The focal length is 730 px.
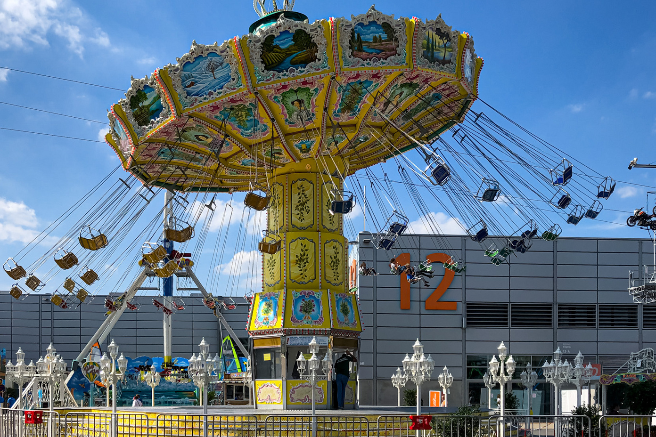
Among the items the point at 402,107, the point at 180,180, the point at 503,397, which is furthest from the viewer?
the point at 180,180

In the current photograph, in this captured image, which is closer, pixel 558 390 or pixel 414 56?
pixel 414 56

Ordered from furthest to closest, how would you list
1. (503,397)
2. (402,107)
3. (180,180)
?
(180,180) → (402,107) → (503,397)

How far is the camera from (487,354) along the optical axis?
124 feet

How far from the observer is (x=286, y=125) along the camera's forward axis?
1948 centimetres

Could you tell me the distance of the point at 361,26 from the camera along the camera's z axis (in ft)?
52.2

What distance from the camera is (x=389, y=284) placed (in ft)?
124

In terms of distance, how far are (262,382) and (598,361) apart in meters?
23.3

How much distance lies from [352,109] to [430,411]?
918 cm

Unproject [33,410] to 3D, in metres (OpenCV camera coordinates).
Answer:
(-5.64, 3.69, 14.01)

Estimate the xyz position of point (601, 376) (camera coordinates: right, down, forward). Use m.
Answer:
(9.74, 5.66, 26.00)

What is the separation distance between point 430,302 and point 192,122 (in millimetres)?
21830

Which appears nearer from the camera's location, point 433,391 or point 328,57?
point 328,57

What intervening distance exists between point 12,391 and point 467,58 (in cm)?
2998

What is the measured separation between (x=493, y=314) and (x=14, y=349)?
34674mm

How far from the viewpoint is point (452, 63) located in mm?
17488

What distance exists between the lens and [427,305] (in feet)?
123

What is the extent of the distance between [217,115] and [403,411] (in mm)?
9674

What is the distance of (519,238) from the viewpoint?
70.3ft

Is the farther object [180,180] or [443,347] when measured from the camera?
[443,347]

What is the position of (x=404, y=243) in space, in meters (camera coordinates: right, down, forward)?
(4.00, 1.29, 38.17)

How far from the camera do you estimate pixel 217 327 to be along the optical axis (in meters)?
56.3

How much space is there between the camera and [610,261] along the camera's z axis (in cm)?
3834
